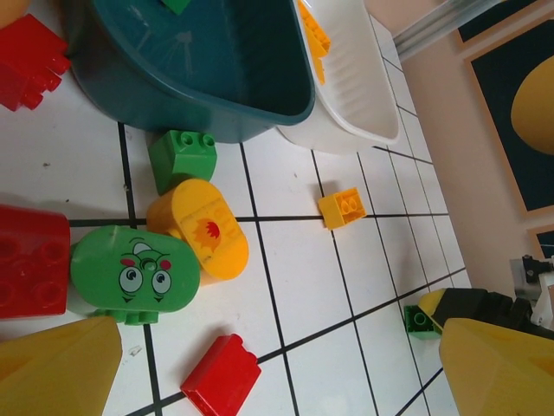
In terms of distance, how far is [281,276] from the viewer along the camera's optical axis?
0.273m

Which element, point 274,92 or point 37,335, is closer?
point 37,335

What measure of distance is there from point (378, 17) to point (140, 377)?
727 mm

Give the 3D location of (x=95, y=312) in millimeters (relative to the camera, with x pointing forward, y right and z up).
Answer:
(159, -84, -48)

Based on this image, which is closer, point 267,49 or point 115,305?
point 115,305

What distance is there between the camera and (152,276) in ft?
0.541

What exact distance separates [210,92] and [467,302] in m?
0.316

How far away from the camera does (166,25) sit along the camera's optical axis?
0.846 feet

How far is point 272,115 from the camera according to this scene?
0.214 m

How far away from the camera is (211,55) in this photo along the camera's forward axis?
0.285 meters

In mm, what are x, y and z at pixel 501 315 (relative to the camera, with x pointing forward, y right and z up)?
(323, 216, -101)

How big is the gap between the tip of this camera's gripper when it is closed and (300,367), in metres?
0.187

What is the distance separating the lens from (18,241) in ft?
0.424

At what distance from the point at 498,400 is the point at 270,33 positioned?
290 millimetres

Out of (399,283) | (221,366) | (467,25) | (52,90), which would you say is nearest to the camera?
(52,90)

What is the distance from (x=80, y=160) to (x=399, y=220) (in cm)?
39.4

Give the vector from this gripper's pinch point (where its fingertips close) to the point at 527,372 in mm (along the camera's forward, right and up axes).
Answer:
(-29, 46, 3)

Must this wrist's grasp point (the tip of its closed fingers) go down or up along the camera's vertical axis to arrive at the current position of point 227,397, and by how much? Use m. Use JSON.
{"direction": "down", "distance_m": 0.071}

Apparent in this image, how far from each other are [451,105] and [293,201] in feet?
1.779

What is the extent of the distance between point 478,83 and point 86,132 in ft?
2.319

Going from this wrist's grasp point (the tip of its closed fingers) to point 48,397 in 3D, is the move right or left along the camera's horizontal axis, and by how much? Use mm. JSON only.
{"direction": "left", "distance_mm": 46}

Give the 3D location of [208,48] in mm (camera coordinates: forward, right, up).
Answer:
(284, -56, 135)

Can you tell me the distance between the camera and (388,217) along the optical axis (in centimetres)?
44.3

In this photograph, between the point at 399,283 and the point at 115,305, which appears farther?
the point at 399,283

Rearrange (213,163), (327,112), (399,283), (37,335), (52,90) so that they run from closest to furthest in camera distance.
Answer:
(37,335), (52,90), (213,163), (327,112), (399,283)

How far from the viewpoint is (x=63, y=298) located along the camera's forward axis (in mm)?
135

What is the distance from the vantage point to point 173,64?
9.93 inches
